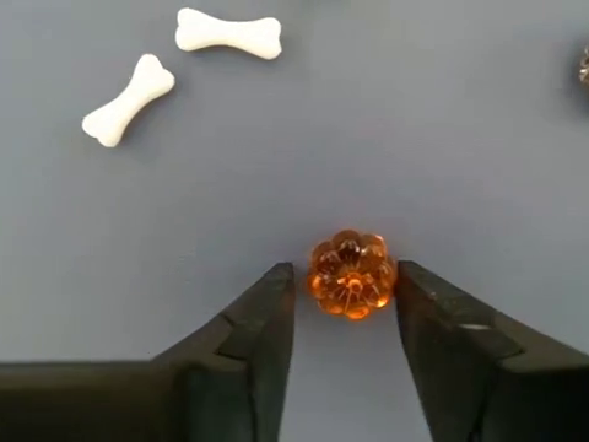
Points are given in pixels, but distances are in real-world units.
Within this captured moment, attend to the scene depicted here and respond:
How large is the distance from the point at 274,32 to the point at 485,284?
0.280ft

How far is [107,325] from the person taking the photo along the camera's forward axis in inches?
4.26

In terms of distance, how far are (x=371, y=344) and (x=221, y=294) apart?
0.142ft

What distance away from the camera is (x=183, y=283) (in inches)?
4.20

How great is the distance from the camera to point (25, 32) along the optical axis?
9.8cm

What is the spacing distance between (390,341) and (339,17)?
8.6 cm

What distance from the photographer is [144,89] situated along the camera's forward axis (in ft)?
0.318

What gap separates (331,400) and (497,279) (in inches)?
2.25

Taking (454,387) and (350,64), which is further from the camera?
(350,64)

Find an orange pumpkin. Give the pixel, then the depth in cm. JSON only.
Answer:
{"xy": [351, 273], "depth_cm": 9.8}

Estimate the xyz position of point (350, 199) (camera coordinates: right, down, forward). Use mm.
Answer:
(15, -6, 104)

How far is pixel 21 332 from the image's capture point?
10.8cm

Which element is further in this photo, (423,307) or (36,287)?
(36,287)

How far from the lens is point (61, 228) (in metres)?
0.104

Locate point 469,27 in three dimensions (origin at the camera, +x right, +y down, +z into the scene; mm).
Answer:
(44, -48, 97)

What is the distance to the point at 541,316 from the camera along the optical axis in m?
0.108

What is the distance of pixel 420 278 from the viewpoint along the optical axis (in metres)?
0.092
